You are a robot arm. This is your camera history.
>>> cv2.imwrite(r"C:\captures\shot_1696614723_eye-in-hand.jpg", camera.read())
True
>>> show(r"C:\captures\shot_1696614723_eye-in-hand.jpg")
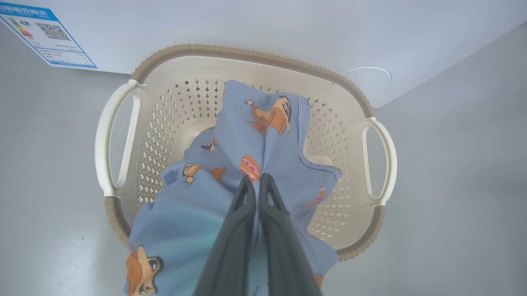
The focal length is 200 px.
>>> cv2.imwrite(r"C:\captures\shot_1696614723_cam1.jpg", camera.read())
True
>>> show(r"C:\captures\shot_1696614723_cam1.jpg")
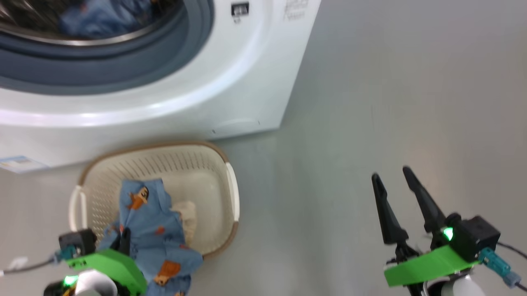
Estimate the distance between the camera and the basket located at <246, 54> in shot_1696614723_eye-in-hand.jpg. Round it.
Approximately 24 cm

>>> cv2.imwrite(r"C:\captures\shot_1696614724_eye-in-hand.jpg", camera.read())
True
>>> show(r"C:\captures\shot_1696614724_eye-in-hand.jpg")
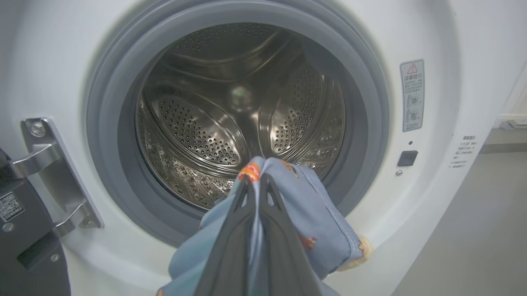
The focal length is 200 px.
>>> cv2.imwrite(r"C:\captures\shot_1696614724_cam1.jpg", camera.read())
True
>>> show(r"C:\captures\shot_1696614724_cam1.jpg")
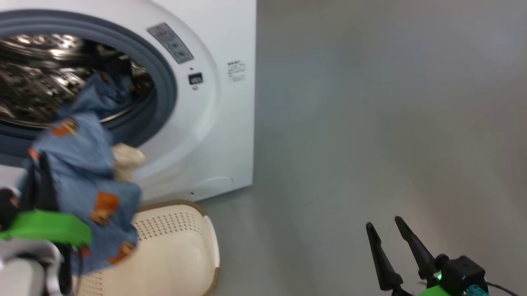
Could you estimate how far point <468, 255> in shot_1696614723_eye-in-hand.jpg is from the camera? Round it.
Approximately 40 cm

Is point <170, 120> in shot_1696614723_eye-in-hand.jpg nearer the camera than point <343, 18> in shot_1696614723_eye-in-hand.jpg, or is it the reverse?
Point <343, 18> in shot_1696614723_eye-in-hand.jpg

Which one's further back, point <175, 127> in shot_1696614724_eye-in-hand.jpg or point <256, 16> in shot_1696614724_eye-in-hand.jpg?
Point <175, 127> in shot_1696614724_eye-in-hand.jpg

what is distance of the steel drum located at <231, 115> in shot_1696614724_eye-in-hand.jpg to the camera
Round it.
Approximately 55 cm

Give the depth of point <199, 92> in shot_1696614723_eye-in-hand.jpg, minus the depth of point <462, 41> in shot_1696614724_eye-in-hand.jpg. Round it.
11 cm

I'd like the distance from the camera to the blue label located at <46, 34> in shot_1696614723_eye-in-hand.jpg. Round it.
Approximately 22 cm

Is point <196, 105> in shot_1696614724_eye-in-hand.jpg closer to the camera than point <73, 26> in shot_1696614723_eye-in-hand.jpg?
No

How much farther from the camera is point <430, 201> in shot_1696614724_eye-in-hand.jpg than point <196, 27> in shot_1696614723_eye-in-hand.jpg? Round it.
4 cm

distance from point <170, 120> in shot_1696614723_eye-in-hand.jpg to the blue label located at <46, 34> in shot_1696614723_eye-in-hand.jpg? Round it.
Approximately 17 cm

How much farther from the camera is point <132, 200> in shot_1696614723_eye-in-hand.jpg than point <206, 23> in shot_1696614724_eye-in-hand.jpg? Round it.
4 cm

